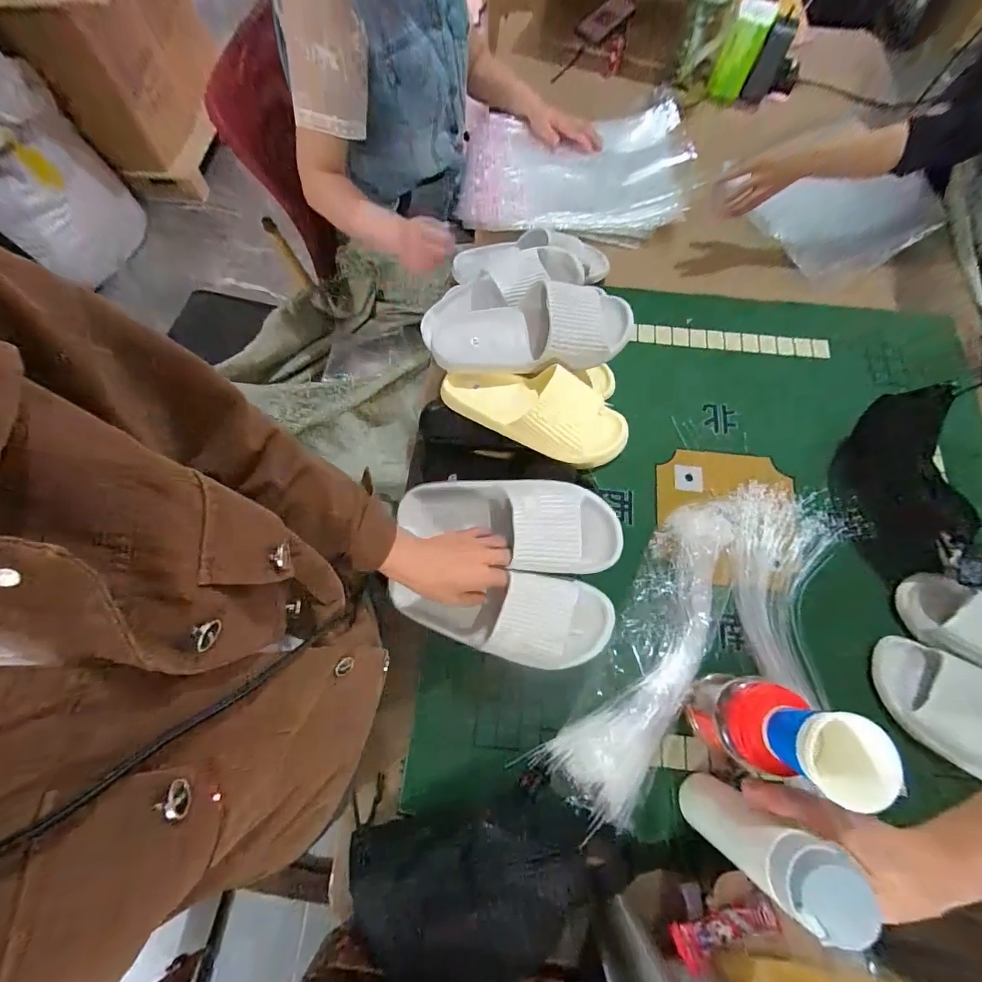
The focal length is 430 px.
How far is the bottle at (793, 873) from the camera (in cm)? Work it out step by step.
Opposite edges: (693, 773), (876, 940)
Actual size across the line of sight ≈ 25.2 cm
Apparent size = √((876 - 693)² + (940 - 773)²) = 248 px
Distance = focal length · actual size / apparent size = 430 · 25.2 / 248 = 43.7 cm
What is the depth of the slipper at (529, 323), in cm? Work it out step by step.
Opposite edges: (422, 325), (634, 329)
Actual size across the line of sight ≈ 29.3 cm
Apparent size = √((634 - 422)² + (329 - 325)²) = 212 px
Distance = focal length · actual size / apparent size = 430 · 29.3 / 212 = 59.4 cm
